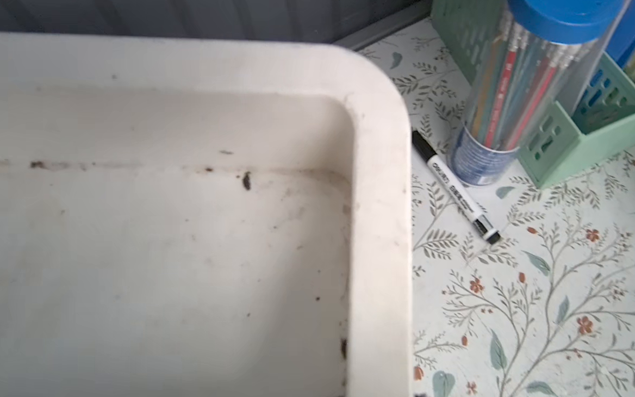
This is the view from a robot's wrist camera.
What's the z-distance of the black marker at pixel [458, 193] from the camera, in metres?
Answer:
0.363
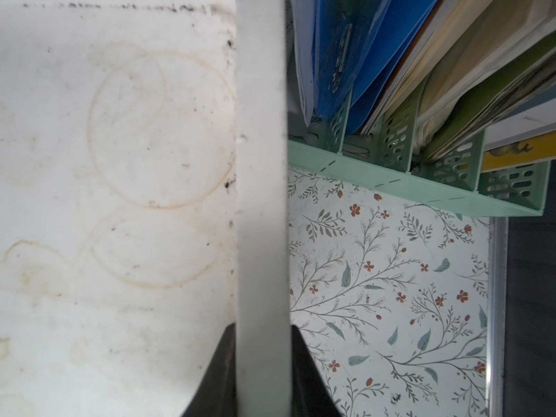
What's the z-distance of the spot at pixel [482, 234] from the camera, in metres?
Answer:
0.372
